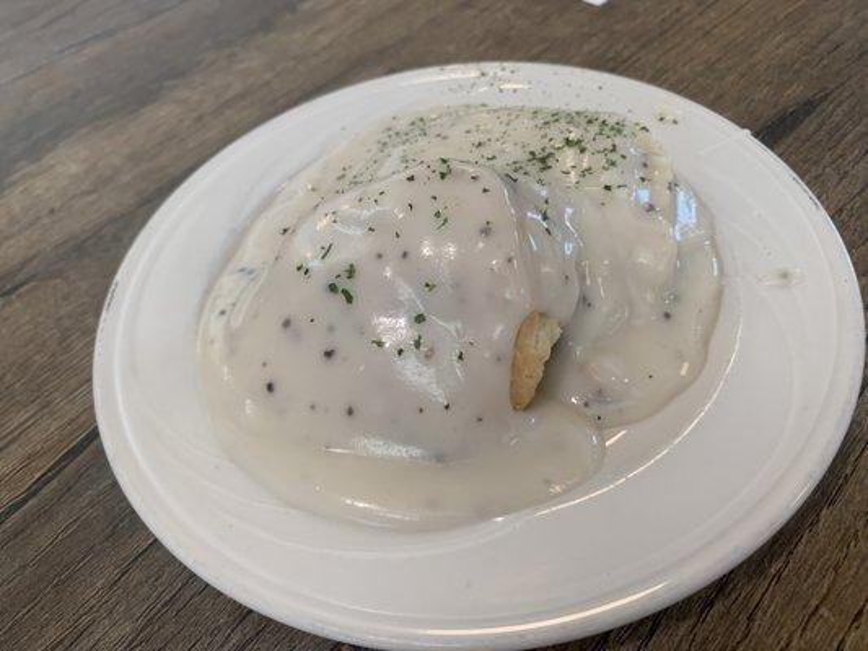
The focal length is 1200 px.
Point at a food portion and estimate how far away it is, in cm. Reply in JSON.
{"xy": [458, 311], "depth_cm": 35.8}
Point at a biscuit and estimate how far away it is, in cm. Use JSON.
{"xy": [531, 357], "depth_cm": 35.3}
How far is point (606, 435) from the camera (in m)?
0.352
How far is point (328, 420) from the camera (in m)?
0.357
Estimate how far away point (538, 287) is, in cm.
36.1
